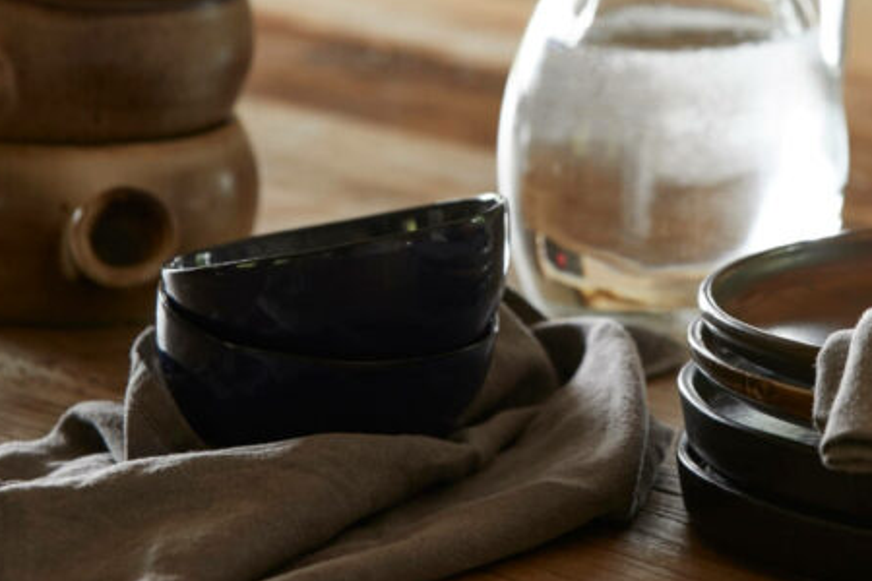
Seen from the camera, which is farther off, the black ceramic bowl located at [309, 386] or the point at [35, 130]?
the point at [35, 130]
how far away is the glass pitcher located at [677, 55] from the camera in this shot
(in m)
approx. 1.44 metres
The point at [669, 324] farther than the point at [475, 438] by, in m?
approx. 0.19 metres
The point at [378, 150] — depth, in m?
approx. 1.82 metres
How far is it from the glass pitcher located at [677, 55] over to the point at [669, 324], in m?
approx. 0.12 metres
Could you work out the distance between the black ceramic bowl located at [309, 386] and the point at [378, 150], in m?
approx. 0.63 metres
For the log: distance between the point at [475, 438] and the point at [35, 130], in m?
approx. 0.31 metres
